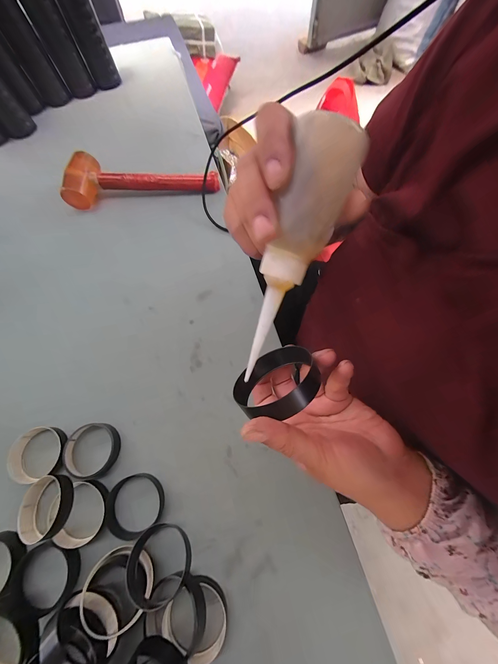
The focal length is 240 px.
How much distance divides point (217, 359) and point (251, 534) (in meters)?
0.23

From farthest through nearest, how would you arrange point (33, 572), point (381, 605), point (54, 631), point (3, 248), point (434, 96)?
point (381, 605), point (3, 248), point (33, 572), point (54, 631), point (434, 96)

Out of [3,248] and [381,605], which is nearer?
[3,248]

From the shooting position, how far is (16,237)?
0.51m

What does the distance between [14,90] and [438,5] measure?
7.909 feet

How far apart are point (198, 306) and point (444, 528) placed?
385mm

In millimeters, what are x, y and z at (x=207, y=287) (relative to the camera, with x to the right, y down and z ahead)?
(-74, -78, 432)

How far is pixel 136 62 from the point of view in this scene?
2.559 feet

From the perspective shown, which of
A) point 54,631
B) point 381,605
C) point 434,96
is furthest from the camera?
point 381,605

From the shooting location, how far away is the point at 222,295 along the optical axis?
0.42m

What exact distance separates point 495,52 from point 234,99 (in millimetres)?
2025

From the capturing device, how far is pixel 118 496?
1.056 ft

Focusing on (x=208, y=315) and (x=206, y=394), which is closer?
(x=206, y=394)

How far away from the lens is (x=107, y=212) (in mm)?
517

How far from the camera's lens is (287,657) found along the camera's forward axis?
0.27m

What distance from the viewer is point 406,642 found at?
0.77 m

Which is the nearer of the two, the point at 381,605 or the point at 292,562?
the point at 292,562

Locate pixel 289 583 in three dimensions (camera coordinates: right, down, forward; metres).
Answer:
(0.048, 0.302, 0.293)

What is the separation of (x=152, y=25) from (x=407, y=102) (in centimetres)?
204.7

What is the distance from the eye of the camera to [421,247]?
206mm

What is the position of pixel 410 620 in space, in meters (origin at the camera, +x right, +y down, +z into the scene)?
(0.536, 0.957, 0.808)

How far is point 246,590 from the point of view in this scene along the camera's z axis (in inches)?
11.38

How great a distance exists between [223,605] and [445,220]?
0.45 metres
